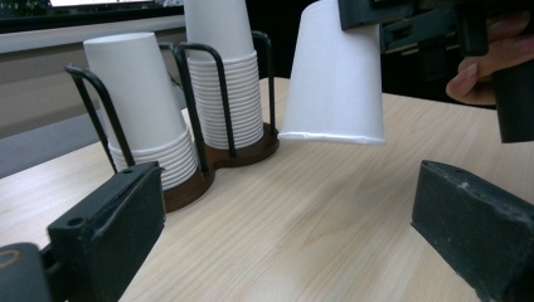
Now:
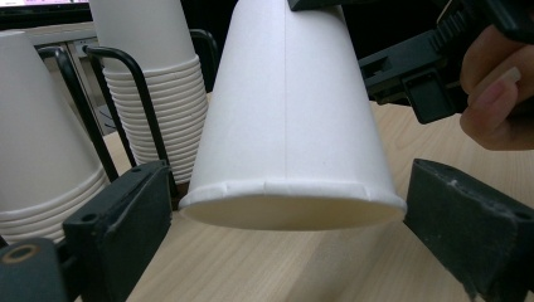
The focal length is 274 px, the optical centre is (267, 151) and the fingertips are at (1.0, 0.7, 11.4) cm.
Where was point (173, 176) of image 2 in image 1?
[233, 142]
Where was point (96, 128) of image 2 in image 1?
[191, 99]
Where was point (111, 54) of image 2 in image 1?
[201, 48]
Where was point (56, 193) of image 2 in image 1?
[164, 141]
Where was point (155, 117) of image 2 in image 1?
[227, 95]
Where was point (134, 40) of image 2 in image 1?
[214, 37]
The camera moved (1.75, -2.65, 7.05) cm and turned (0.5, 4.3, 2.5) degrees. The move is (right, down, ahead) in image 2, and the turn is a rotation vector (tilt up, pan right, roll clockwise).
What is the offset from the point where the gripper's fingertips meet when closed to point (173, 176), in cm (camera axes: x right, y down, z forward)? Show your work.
Match in image 1: (233, 142)
Lens distortion: small
With the camera's turn undone = (233, 142) rotated by (-0.5, -4.3, -2.5) degrees = (212, 146)
Disparity in x = 212 - 173 = 39 px
Pixels from centre = 212 - 267 = -55 px
Depth = (focal length * move right - pixels from centre * move ahead) / disparity = (274 * 1.75 - (-55) * 7.05) / 39 = (479.5 - (-387.75)) / 39 = 867.25 / 39 = 22.2 cm
Right of the camera = (x - centre x) * depth / focal length = (173 - 267) * 22.2 / 274 = -7.6 cm
Down from the camera = (y - centre y) * depth / focal length = (176 - 151) * 22.2 / 274 = 2.0 cm
Offset = (right, down, depth) - fingertips = (-7.6, 2.0, 22.2) - (1.0, 0.7, 11.4) = (-8.6, 1.3, 10.8) cm
If I closed now, would that point be between the fingertips? no
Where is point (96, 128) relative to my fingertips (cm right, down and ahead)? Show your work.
Match in image 1: (191, 99)
Lens distortion: small
With the camera's turn undone = (191, 99) rotated by (-0.5, -4.3, -2.5) degrees = (166, 104)
Disparity in x = 166 - 96 = 70 px
Pixels from centre = 166 - 267 = -101 px
Depth = (focal length * move right - pixels from centre * move ahead) / disparity = (274 * 1.75 - (-101) * 7.05) / 70 = (479.5 - (-712.05)) / 70 = 1191.55 / 70 = 17.0 cm
Right of the camera = (x - centre x) * depth / focal length = (96 - 267) * 17.0 / 274 = -10.6 cm
Down from the camera = (y - centre y) * depth / focal length = (128 - 151) * 17.0 / 274 = -1.4 cm
Offset = (right, down, depth) - fingertips = (-10.6, -1.4, 17.0) - (1.0, 0.7, 11.4) = (-11.6, -2.1, 5.6) cm
If I closed now, would that point be between the fingertips? no
